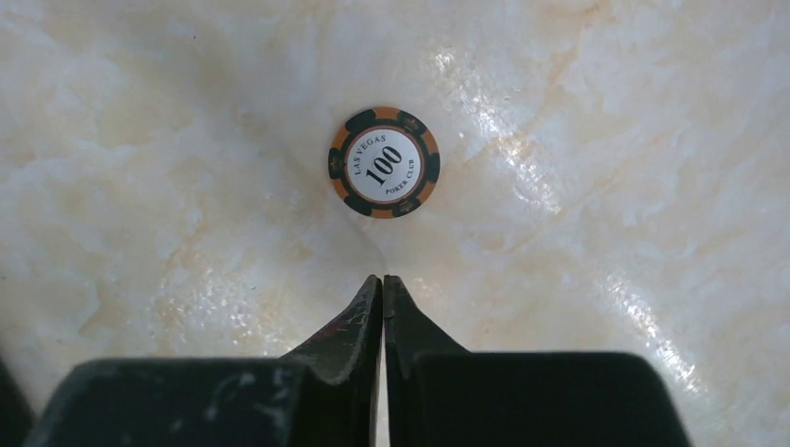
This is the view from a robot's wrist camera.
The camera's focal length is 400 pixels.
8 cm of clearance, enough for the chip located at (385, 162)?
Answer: Yes
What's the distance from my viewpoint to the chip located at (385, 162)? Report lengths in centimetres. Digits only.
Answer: 14.7
